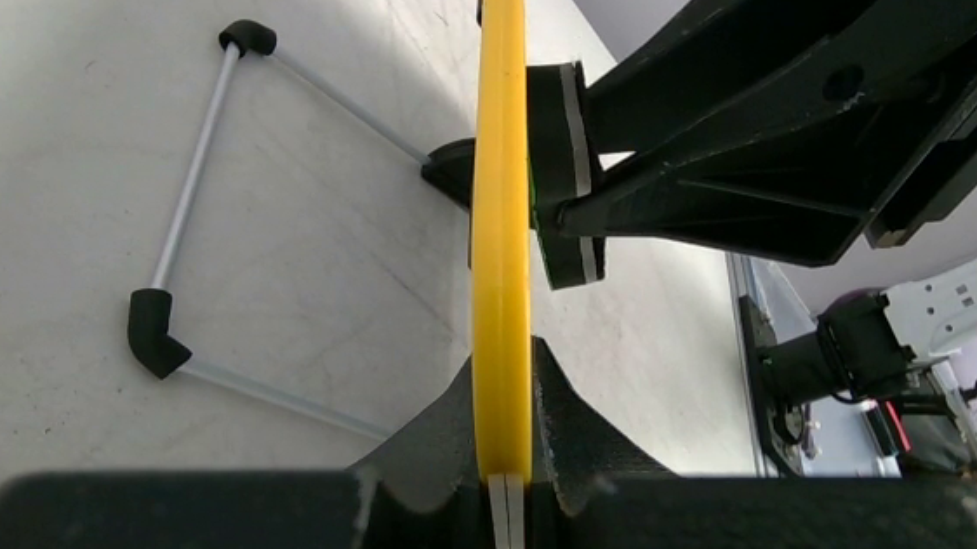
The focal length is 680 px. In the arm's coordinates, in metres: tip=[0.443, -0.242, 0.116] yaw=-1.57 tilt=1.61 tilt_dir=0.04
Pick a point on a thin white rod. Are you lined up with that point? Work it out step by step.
Thin white rod: at (171, 249)
Where the gripper would land if lowered vertically: (235, 494)
Error right in the image ≈ -0.048 m
Error up in the image ≈ 0.065 m
Image right, in the arm's axes = (cos(yaw), sin(yaw)) = (cos(-1.57), sin(-1.57)) = (0.001, -1.000)
Image up, in the arm's axes = (-sin(yaw), cos(yaw)) = (1.000, 0.001)
Move = error right * image right + error up * image up = -0.048 * (0.001, -1.000) + 0.065 * (1.000, 0.001) = (0.065, 0.048) m
Target = tip + move = (0.443, -0.242) + (0.065, 0.048) = (0.508, -0.194) m
Distance to move = sqrt(0.065^2 + 0.048^2) = 0.081 m
Lined up (within 0.02 m)? 0.081 >= 0.02, so no
